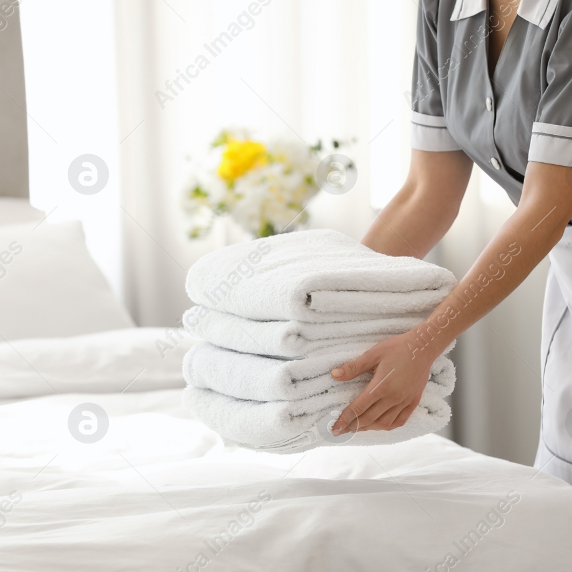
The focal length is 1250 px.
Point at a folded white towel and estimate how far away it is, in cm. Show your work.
Position in the image: (315, 280)
Edge pixels: (188, 276), (454, 284)
Size in pixels = √((454 − 188)² + (284 − 276)²) = 266 px
Real size ≈ 31.7 cm
Distance = focal length × real size / size in pixels = 1250 × 31.7 / 266 = 149.0 cm
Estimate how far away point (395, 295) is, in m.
1.479
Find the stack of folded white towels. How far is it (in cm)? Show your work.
Position in the image: (302, 337)
Edge pixels: (184, 364), (453, 286)
Size in pixels = √((453 − 184)² + (364 − 286)²) = 280 px
Real size ≈ 33.1 cm
Distance = focal length × real size / size in pixels = 1250 × 33.1 / 280 = 147.8 cm
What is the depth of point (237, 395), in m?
1.512
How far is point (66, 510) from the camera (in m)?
1.487
